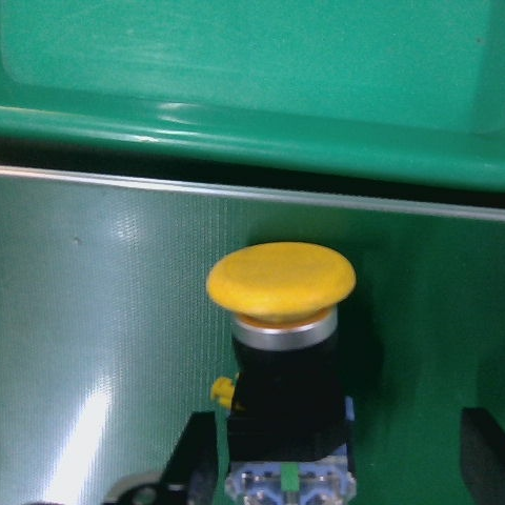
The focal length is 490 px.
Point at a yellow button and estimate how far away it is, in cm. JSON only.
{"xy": [278, 281], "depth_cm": 13.1}
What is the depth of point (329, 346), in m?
0.134
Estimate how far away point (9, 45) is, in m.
0.200
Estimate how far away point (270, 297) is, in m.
0.127
